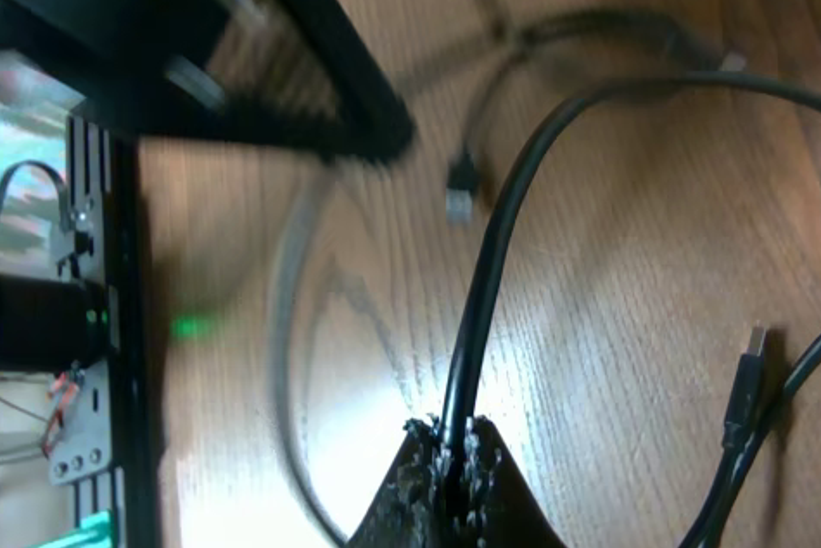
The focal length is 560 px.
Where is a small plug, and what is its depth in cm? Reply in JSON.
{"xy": [464, 178], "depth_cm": 28.9}
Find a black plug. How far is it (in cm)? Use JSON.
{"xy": [740, 419], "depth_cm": 20.3}
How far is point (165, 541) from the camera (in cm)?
34.7
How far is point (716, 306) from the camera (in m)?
0.221
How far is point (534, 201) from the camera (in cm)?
26.8
